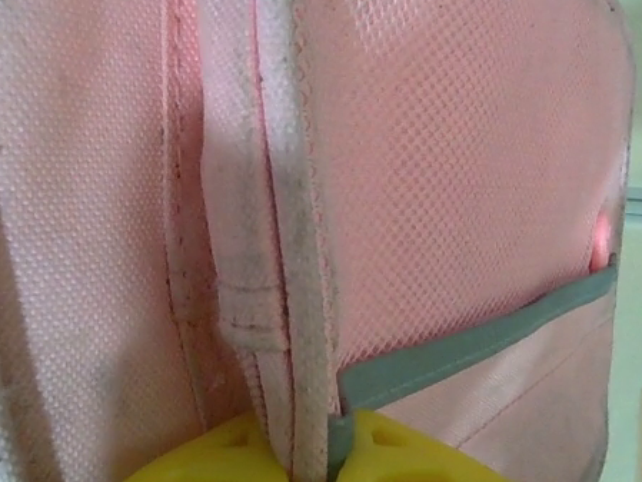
Checking: how far is the point at (401, 56) from the point at (248, 152) (cm)? A rough figure will do.
=> ~4cm.
what is distance of the point at (441, 305) to the camera
I need it in cm. A rough figure will do.
=> ~12cm.
So is the point at (270, 59) further from the camera than 10cm, would you say? True or false?
=> False.
what is distance of the point at (209, 372) to the camera
I need it in cm. A rough figure will do.
=> ~9cm.
What distance is the point at (248, 152) from the camera at (cm)? A rough figure will do.
=> ~7cm.
Could you estimate how far the point at (329, 2) is from the camera (cm)? A rough figure will do.
=> ~8cm.
Find out if the point at (413, 153) is farther than 5cm from the camera
True or false?
=> True.
the depth at the point at (401, 56) (cm)? A rough figure will do.
=> ~9cm.
